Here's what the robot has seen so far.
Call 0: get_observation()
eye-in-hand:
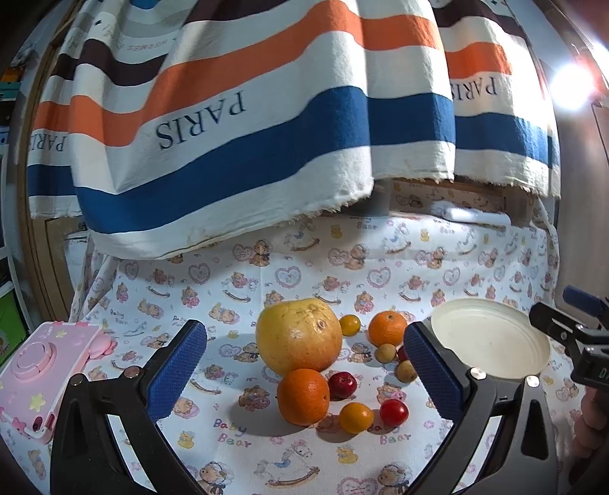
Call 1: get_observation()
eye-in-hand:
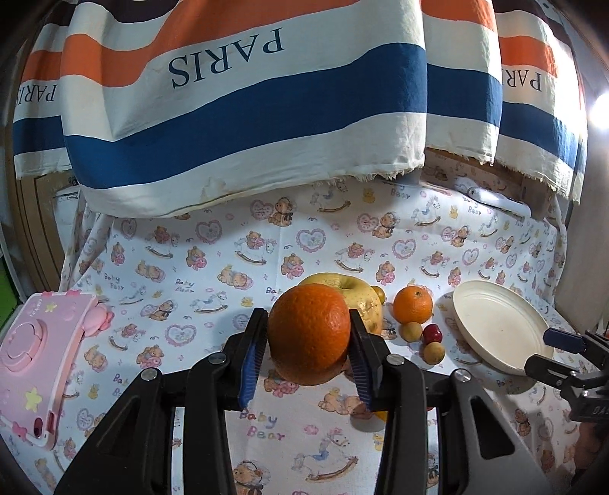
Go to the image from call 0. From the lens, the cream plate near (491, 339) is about 230 mm away.
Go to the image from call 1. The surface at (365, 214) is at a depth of 279 mm.
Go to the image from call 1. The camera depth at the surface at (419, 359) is 208 mm.
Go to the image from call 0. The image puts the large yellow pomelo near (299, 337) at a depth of 187 mm.
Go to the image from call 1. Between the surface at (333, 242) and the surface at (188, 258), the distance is 197 mm.
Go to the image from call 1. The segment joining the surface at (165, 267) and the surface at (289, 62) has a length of 299 mm.
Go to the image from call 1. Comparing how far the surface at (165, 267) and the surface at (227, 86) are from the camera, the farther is the surface at (165, 267).
